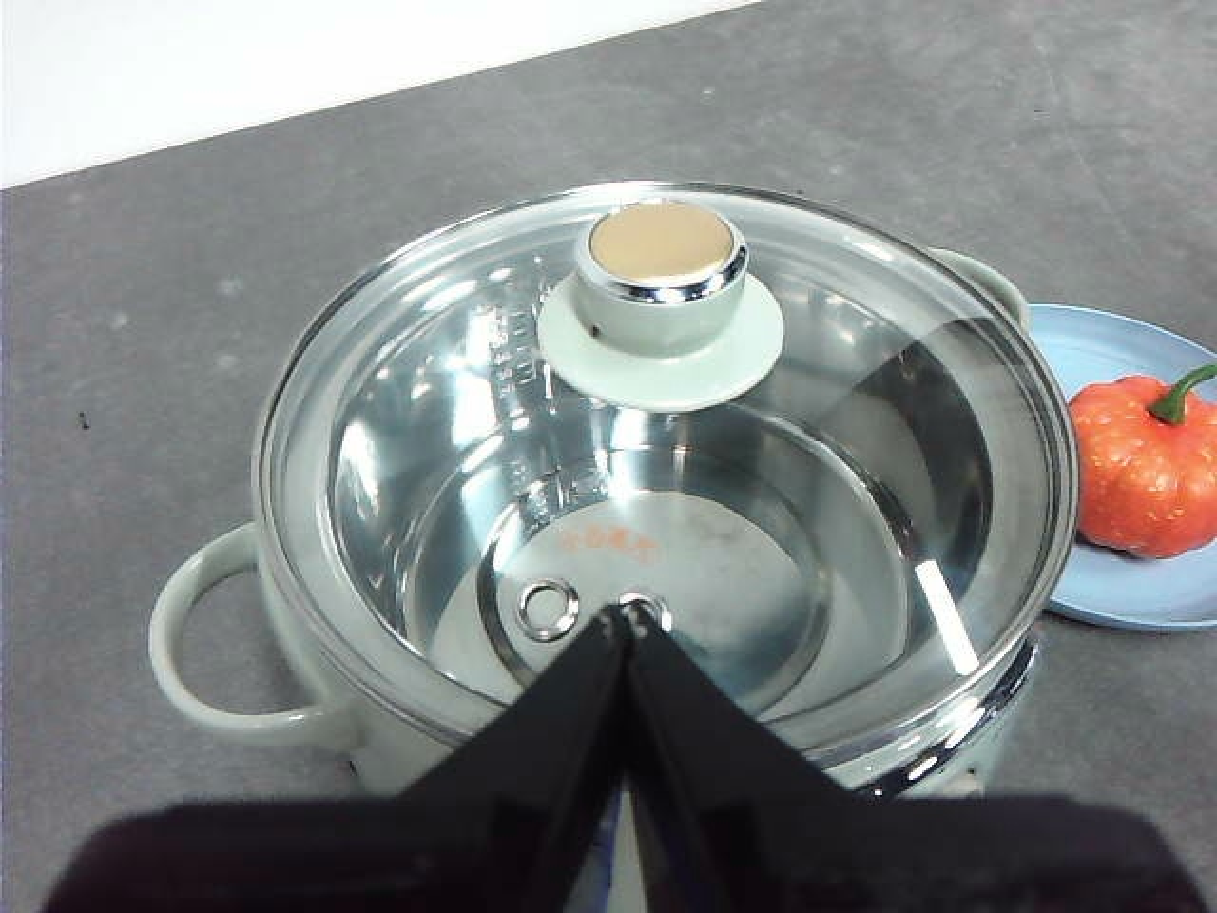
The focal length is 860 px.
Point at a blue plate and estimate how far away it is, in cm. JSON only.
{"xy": [1109, 588], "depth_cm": 37.7}
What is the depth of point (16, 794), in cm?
33.2
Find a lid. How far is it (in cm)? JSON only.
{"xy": [847, 533], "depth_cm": 34.1}
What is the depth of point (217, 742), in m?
0.346
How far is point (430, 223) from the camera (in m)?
0.583
